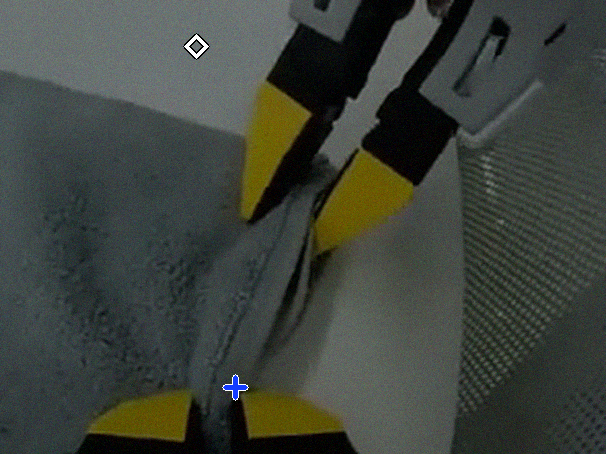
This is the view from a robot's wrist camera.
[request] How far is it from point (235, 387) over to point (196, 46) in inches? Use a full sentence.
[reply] A straight line from point (235, 387) to point (196, 46) would be 8.1 inches long.
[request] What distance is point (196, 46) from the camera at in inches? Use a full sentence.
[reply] The depth at point (196, 46) is 9.7 inches.
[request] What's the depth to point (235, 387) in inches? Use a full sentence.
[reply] The range from the camera to point (235, 387) is 4.7 inches.
